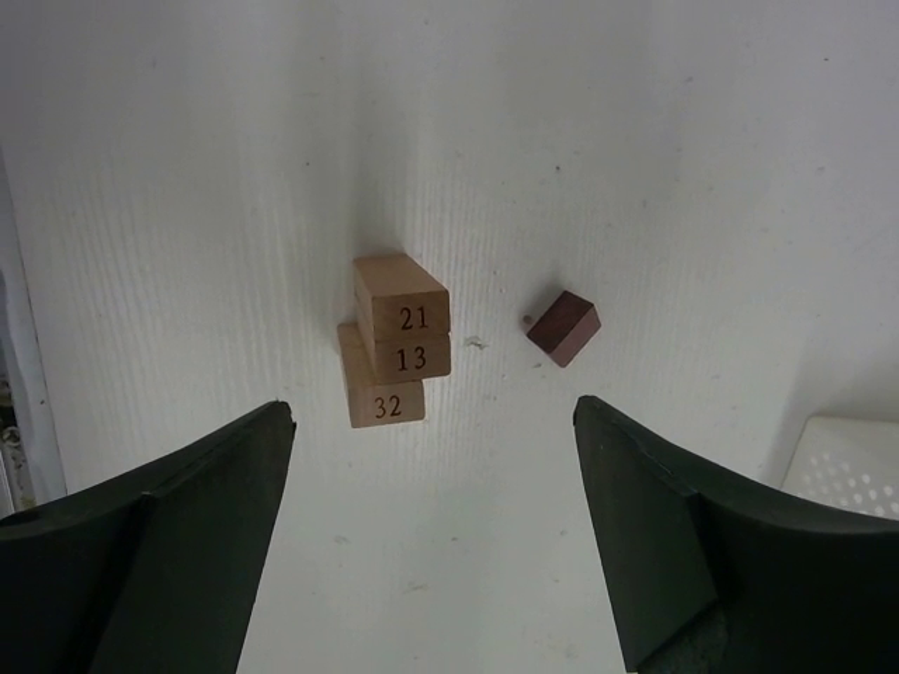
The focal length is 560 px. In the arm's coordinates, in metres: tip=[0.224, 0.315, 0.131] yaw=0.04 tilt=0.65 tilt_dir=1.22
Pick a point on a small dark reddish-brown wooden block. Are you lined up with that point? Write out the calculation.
Small dark reddish-brown wooden block: pixel (563, 327)
Where the gripper would land, going straight down: (408, 375)
Error right in the picture ≈ 0.082 m
Error up in the picture ≈ -0.005 m, after correcting for the viewing angle (in raw pixels, the point is above the landing spot)
Picture right, in the arm's axes = (cos(yaw), sin(yaw)) = (cos(0.04), sin(0.04)) = (0.999, 0.040)
Picture up, in the arm's axes = (-sin(yaw), cos(yaw)) = (-0.040, 0.999)
Move = error right · picture right + error up · picture up = 0.082 · (0.999, 0.040) + (-0.005) · (-0.040, 0.999) = (0.082, -0.002) m
Target = tip + move = (0.224, 0.315) + (0.082, -0.002) = (0.306, 0.313) m
Length of the move = √(0.082² + (-0.002)²) = 0.082 m
Lined up (within 0.02 m)? 0.082 ≥ 0.02, so no
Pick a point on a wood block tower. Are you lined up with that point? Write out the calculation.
Wood block tower: pixel (399, 344)
Where the gripper would land, going straight down: (408, 375)
Error right in the picture ≈ -0.003 m
Error up in the picture ≈ 0.010 m
Picture right, in the arm's axes = (cos(yaw), sin(yaw)) = (cos(0.04), sin(0.04)) = (0.999, 0.040)
Picture up, in the arm's axes = (-sin(yaw), cos(yaw)) = (-0.040, 0.999)
Move = error right · picture right + error up · picture up = -0.003 · (0.999, 0.040) + 0.010 · (-0.040, 0.999) = (-0.003, 0.010) m
Target = tip + move = (0.224, 0.315) + (-0.003, 0.010) = (0.221, 0.325) m
Length of the move = √((-0.003)² + 0.010²) = 0.010 m
Lined up (within 0.02 m)? 0.010 < 0.02, so yes
